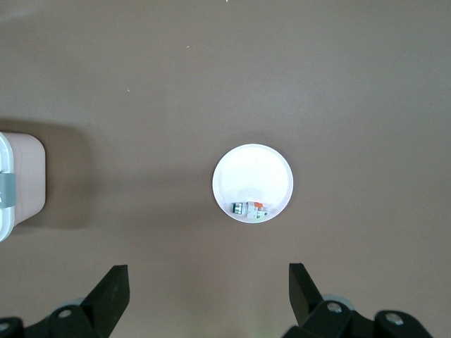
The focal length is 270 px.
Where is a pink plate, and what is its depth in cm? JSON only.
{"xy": [252, 172], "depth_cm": 63.6}
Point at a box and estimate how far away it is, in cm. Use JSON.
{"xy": [18, 179], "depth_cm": 52.9}
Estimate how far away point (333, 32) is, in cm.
59.3
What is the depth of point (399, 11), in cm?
58.3
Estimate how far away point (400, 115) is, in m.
0.61
